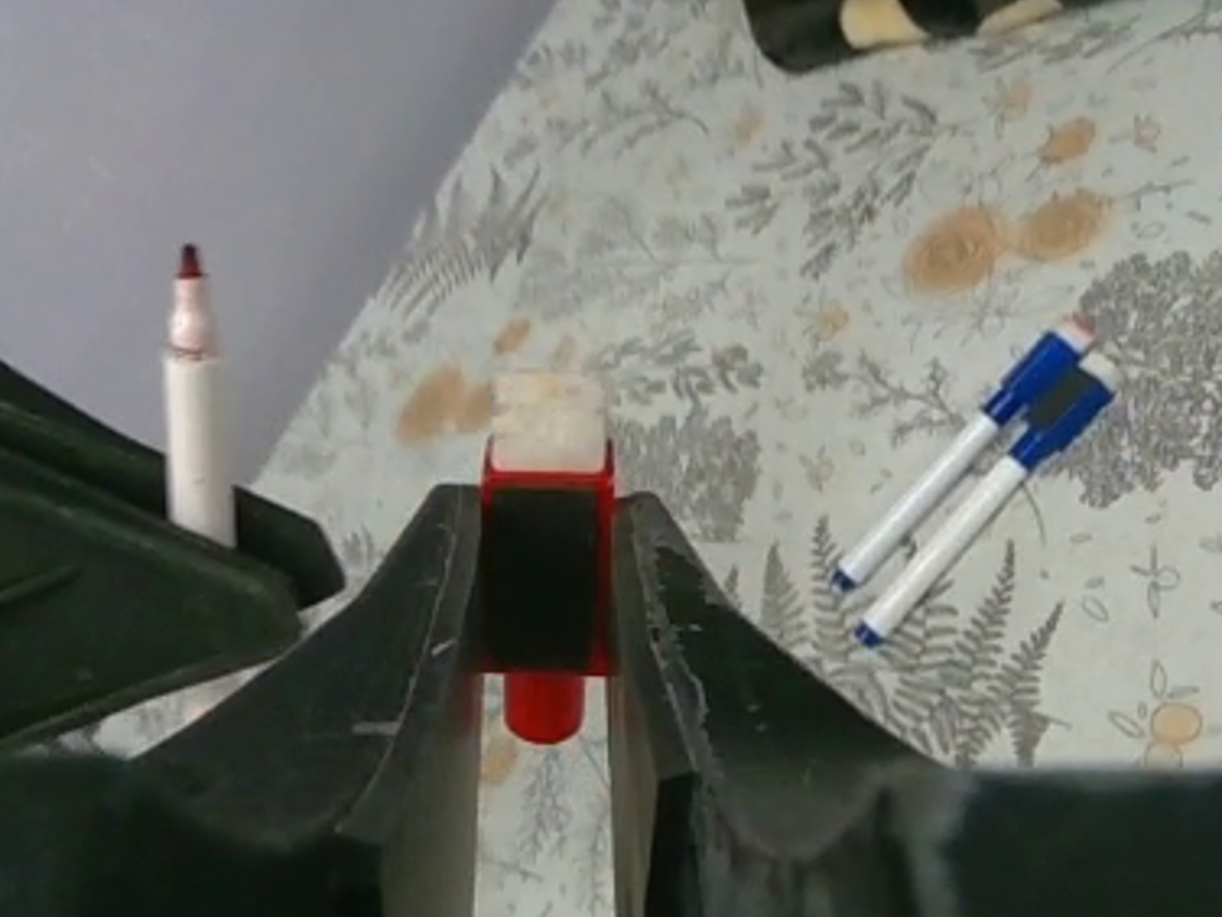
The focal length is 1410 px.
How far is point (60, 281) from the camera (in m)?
0.74
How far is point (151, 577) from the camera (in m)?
0.21
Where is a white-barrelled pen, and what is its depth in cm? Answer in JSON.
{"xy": [193, 417], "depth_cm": 21.2}
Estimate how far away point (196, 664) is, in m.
0.22
